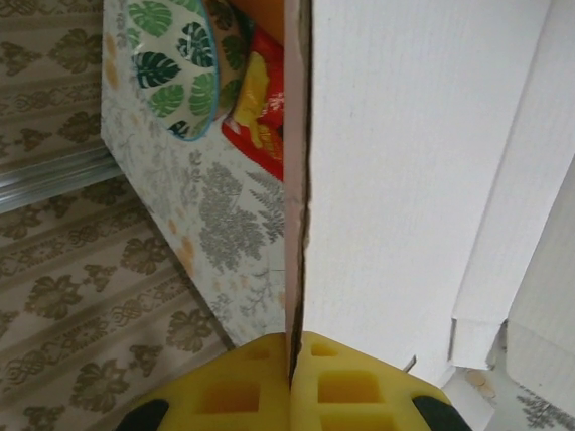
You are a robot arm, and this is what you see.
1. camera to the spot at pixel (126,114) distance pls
509 mm
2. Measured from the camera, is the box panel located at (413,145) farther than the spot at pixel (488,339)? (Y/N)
N
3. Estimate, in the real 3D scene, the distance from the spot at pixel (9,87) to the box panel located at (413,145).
537 mm
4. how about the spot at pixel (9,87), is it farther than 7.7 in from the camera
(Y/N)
Y
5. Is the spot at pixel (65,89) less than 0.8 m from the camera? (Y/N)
Y
